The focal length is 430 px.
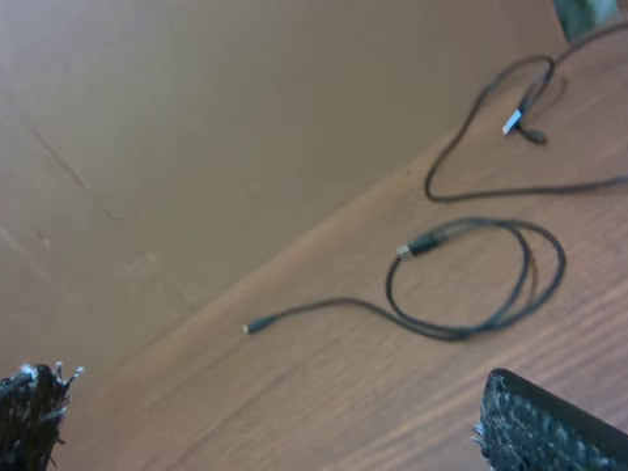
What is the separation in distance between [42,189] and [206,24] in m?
0.315

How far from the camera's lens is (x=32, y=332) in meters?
0.619

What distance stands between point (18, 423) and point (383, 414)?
0.899ft

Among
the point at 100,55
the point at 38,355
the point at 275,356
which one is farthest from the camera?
the point at 38,355

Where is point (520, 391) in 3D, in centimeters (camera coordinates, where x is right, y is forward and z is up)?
(4.0, 8.6, -3.1)

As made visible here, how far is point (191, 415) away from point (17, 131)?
42.8 cm

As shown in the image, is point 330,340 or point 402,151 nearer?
point 330,340

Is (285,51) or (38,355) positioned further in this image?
(38,355)

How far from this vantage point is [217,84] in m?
0.554

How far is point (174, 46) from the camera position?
528mm

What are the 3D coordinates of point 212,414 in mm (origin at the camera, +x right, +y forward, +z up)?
(-103, 422, -181)

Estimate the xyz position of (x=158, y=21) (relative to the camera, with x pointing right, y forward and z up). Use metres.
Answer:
(-0.195, 0.515, 0.269)

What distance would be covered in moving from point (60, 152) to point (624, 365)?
62.0 centimetres

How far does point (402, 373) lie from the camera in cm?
32.9

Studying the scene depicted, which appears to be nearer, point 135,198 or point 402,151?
point 135,198

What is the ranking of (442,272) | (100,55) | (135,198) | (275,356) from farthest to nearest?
1. (135,198)
2. (100,55)
3. (275,356)
4. (442,272)

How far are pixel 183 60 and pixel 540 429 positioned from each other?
566 mm

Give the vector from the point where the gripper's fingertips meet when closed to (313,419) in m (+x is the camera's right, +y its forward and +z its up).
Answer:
(0.007, 0.249, -0.114)

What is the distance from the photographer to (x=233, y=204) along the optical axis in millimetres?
613

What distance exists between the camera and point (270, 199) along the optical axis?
0.621m

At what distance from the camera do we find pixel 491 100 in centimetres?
62.7

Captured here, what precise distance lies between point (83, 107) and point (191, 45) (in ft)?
0.542

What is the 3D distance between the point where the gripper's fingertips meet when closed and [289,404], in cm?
30.0

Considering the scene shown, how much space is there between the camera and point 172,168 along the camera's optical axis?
1.899 feet

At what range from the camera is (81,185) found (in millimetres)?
563

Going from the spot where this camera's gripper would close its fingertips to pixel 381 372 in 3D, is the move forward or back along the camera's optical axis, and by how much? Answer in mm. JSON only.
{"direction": "forward", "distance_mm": 248}

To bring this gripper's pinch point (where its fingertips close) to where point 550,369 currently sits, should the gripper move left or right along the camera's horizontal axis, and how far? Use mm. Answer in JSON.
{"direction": "right", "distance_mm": 151}
